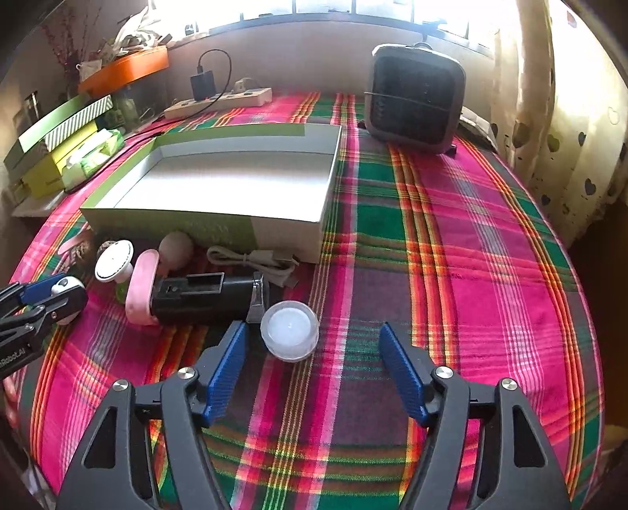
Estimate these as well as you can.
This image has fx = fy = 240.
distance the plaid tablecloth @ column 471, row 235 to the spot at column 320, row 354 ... 15.6cm
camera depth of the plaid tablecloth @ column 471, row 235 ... 17.0cm
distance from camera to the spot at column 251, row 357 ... 11.6cm
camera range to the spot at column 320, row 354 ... 11.8cm
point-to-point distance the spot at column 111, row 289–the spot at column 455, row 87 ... 37.9cm
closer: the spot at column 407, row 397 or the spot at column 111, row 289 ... the spot at column 407, row 397
